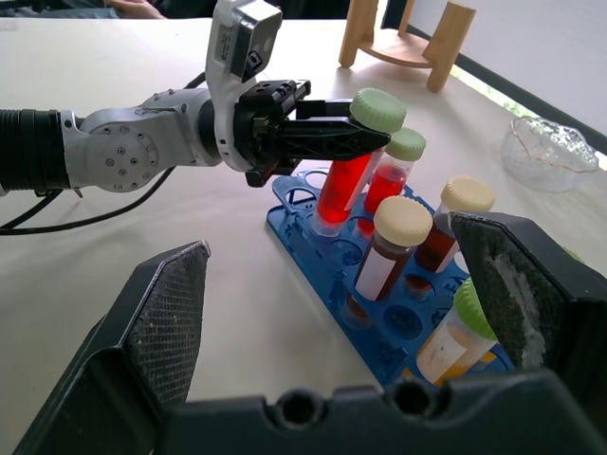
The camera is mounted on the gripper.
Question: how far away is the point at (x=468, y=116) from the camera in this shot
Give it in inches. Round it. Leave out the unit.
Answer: 25

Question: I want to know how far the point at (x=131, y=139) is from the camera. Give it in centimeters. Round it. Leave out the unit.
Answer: 25

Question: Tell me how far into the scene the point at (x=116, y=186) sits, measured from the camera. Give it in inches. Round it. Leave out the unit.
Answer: 11

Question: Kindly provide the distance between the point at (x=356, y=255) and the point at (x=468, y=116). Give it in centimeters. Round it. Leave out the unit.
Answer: 47

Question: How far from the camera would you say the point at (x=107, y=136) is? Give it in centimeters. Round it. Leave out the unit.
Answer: 25

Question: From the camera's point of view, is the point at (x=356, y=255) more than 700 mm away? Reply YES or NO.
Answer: NO

